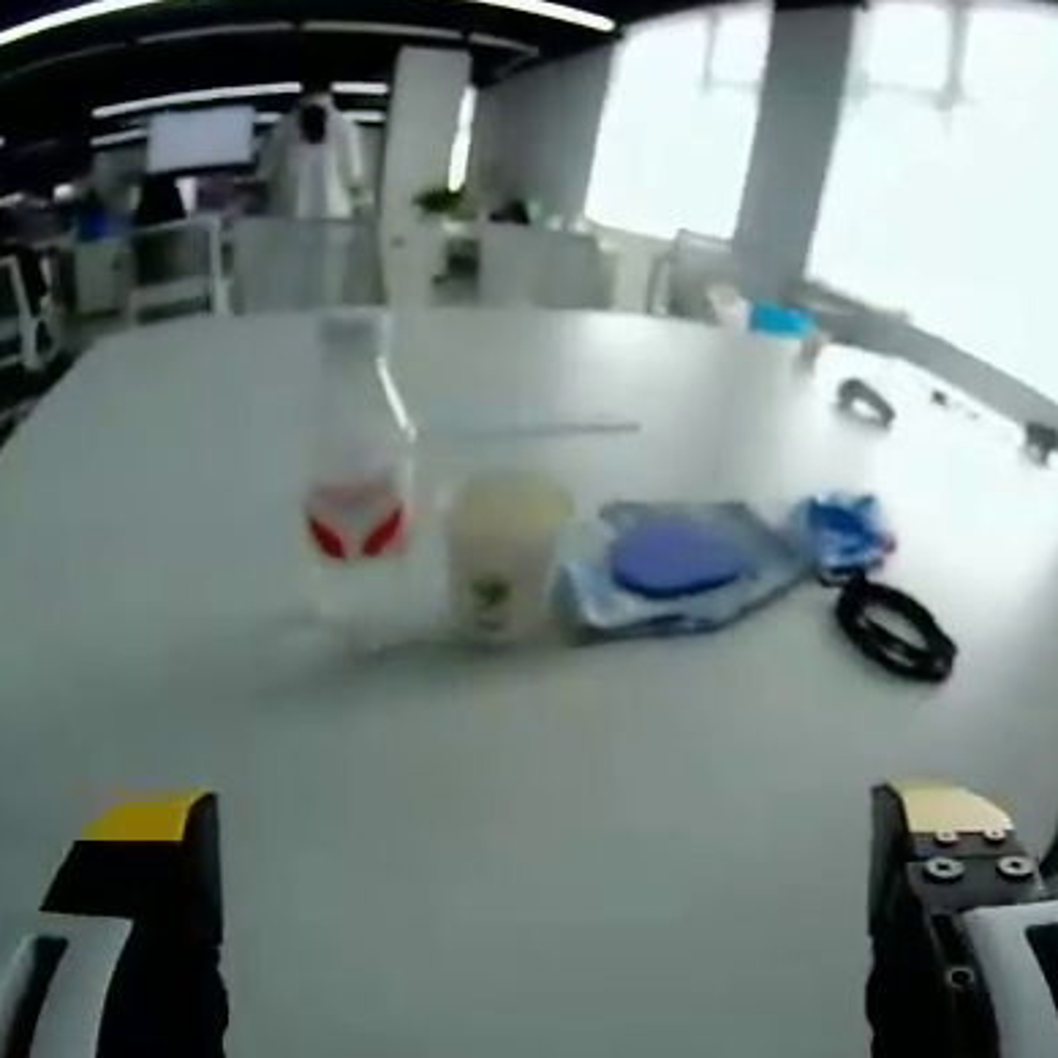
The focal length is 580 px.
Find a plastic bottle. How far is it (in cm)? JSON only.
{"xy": [360, 433], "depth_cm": 24.0}
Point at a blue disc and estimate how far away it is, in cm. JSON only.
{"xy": [664, 556], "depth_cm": 40.1}
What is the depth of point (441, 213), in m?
3.130
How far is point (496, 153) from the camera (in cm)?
505.9
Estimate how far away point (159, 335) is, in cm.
79.4
